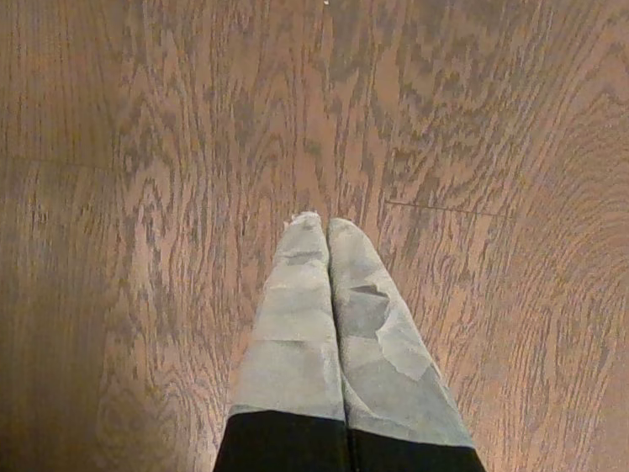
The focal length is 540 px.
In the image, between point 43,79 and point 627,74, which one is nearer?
point 43,79

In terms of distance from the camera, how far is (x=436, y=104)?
20.70 inches

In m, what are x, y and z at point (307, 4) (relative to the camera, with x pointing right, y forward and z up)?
(-0.008, 0.503, 0.210)

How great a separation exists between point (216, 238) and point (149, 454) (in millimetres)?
237

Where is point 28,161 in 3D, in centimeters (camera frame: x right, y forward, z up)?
(-27.1, 49.3, 7.0)

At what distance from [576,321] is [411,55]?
12.51 inches

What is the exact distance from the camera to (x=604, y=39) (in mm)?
535

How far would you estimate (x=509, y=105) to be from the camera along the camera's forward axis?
0.533 m

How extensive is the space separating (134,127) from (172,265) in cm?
13.5

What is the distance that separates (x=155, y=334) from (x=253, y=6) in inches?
12.78

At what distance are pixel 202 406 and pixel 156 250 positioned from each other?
167mm

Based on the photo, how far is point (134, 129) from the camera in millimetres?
501

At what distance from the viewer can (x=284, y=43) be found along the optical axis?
505 mm

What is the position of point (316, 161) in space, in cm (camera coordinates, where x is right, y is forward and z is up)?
(0.0, 52.1, 7.0)

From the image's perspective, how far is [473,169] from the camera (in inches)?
21.16

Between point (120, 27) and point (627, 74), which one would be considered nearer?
point (120, 27)

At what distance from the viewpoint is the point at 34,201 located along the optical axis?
49.8 cm

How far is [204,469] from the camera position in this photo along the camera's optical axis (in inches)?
21.49

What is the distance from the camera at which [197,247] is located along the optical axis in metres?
0.519

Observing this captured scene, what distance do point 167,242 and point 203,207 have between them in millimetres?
49
